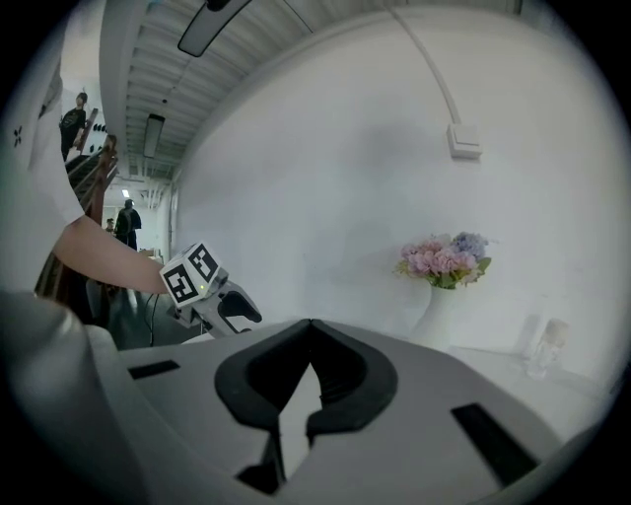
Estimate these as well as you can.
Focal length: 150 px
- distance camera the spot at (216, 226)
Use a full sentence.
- The spot at (216, 226) has a depth from the camera of 1.014 meters.
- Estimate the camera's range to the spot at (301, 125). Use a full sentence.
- The camera sees the spot at (301, 125) at a depth of 0.558 meters.
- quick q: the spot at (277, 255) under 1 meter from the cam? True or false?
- True
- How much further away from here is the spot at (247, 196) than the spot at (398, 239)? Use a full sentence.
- The depth of the spot at (247, 196) exceeds that of the spot at (398, 239) by 0.377 meters.
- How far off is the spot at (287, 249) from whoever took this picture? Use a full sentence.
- The spot at (287, 249) has a depth from the camera of 0.617 meters.
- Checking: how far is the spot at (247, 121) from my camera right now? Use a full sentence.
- The range from the camera to the spot at (247, 121) is 0.799 meters.
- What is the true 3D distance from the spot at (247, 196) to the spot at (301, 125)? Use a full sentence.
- The vector from the spot at (247, 196) to the spot at (301, 125) has a length of 0.459 meters.
